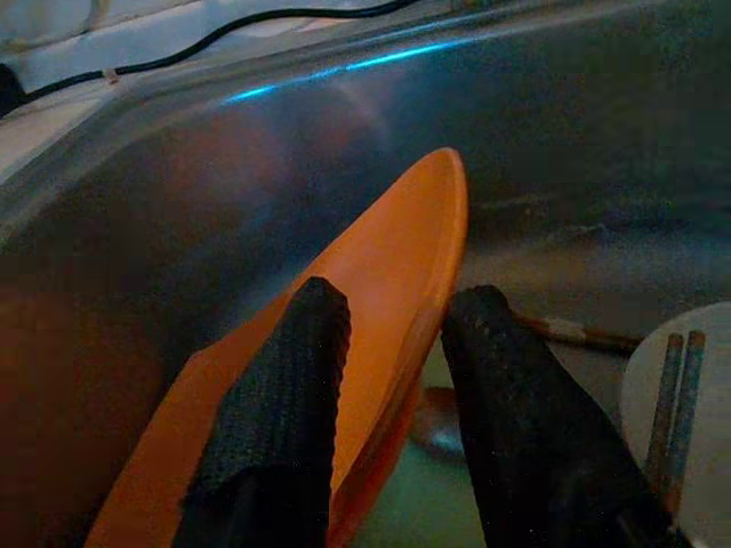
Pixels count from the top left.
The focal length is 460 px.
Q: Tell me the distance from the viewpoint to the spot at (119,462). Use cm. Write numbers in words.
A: twenty-five centimetres
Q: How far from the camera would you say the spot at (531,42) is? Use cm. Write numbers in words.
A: twenty-six centimetres
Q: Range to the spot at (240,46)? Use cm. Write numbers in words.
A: thirty-six centimetres
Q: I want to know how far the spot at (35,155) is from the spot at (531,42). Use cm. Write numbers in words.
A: thirty centimetres
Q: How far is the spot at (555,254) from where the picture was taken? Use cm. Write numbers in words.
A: thirty-three centimetres
